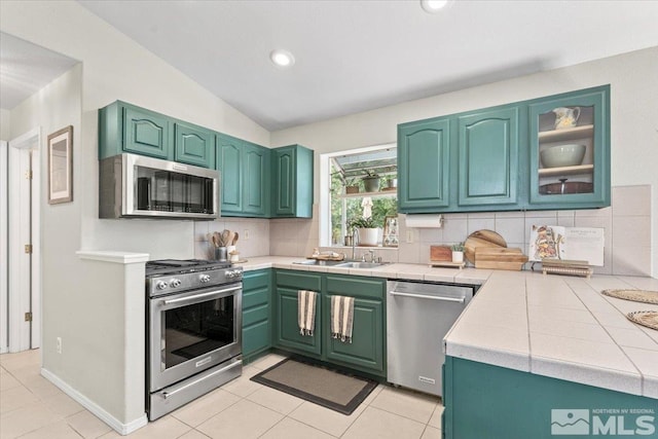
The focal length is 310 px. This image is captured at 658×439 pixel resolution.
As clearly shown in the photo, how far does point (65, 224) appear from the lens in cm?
244

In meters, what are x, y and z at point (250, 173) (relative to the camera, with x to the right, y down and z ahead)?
(-0.84, -0.49, 3.31)

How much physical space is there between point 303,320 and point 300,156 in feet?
5.67

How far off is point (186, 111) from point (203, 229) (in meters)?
1.17

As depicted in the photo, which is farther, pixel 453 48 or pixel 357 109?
pixel 357 109

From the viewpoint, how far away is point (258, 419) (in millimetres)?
2033

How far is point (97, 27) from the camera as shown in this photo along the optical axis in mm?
2410

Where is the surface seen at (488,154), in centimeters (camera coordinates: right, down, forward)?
(121, -49, 235)

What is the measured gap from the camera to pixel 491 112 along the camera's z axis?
2.34m

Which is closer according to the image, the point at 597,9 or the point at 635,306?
the point at 635,306

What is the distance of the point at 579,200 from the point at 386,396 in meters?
1.93

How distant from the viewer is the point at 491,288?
173cm

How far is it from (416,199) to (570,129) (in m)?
1.13

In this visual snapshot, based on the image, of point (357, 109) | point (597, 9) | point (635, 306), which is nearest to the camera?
point (635, 306)

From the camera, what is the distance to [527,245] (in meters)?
2.47

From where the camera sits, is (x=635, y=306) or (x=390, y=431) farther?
(x=390, y=431)

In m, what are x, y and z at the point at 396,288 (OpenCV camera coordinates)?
(0.51, 0.52, 2.36)

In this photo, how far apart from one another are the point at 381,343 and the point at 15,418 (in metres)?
2.51

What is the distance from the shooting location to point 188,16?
7.69ft

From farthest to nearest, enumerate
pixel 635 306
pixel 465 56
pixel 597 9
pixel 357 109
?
pixel 357 109 → pixel 465 56 → pixel 597 9 → pixel 635 306

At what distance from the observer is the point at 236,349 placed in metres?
2.61

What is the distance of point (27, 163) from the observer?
126 inches

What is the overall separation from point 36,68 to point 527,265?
13.6ft
